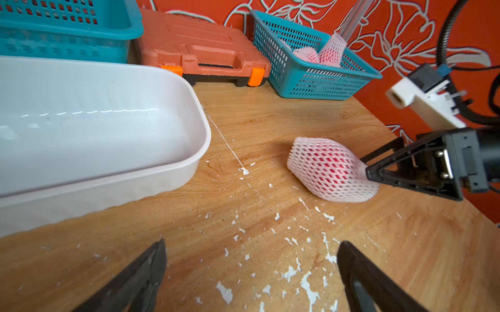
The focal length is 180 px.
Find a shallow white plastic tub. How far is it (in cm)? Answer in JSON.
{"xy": [105, 129], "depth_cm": 22.9}
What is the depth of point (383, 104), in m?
0.637
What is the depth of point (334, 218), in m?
0.267
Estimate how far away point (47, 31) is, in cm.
17.0
